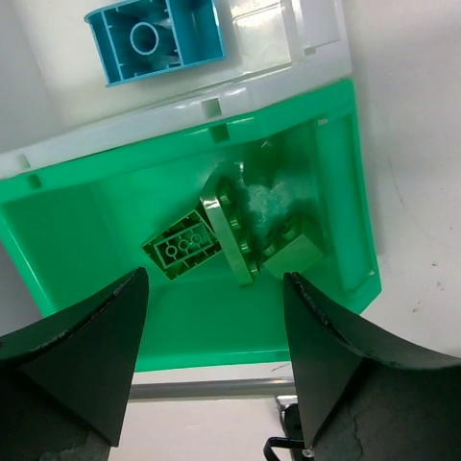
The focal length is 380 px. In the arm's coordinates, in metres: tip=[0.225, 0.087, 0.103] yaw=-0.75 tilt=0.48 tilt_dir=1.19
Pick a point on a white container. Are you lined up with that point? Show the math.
White container: at (17, 101)
Going straight down, the gripper lands at: (249, 197)
Offset right in the image ≈ -0.121 m
Offset up in the image ≈ 0.058 m
Image right, in the arm's axes = (cos(yaw), sin(yaw)) = (cos(-0.75), sin(-0.75)) = (0.732, -0.682)
Image up, in the arm's axes = (-sin(yaw), cos(yaw)) = (0.682, 0.732)
Move = offset right · image right + offset up · image up = -0.121 · (0.732, -0.682) + 0.058 · (0.682, 0.732) = (-0.049, 0.125) m
Target = tip + move = (0.225, 0.087) + (-0.049, 0.125) = (0.176, 0.212) m
Length of the move = √((-0.049)² + 0.125²) = 0.134 m
Lined up (within 0.02 m)? 0.134 ≥ 0.02, so no
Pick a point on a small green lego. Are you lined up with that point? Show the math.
Small green lego: at (293, 250)
Going straight down, the gripper lands at: (249, 197)
Offset right in the image ≈ 0.029 m
Offset up in the image ≈ -0.019 m
Image right, in the arm's axes = (cos(yaw), sin(yaw)) = (cos(-0.75), sin(-0.75)) = (0.732, -0.682)
Image up, in the arm's axes = (-sin(yaw), cos(yaw)) = (0.682, 0.732)
Move = offset right · image right + offset up · image up = 0.029 · (0.732, -0.682) + (-0.019) · (0.682, 0.732) = (0.008, -0.034) m
Target = tip + move = (0.225, 0.087) + (0.008, -0.034) = (0.233, 0.053) m
Length of the move = √(0.008² + (-0.034)²) = 0.035 m
Lined up (within 0.02 m)? 0.035 ≥ 0.02, so no
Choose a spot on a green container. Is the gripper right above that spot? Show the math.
Green container: at (73, 221)
Going straight down, the gripper lands at: (249, 197)
Offset right in the image ≈ -0.099 m
Offset up in the image ≈ -0.009 m
Image right, in the arm's axes = (cos(yaw), sin(yaw)) = (cos(-0.75), sin(-0.75)) = (0.732, -0.682)
Image up, in the arm's axes = (-sin(yaw), cos(yaw)) = (0.682, 0.732)
Move = offset right · image right + offset up · image up = -0.099 · (0.732, -0.682) + (-0.009) · (0.682, 0.732) = (-0.079, 0.061) m
Target = tip + move = (0.225, 0.087) + (-0.079, 0.061) = (0.146, 0.148) m
Length of the move = √((-0.079)² + 0.061²) = 0.100 m
Lined up (within 0.02 m)? 0.100 ≥ 0.02, so no
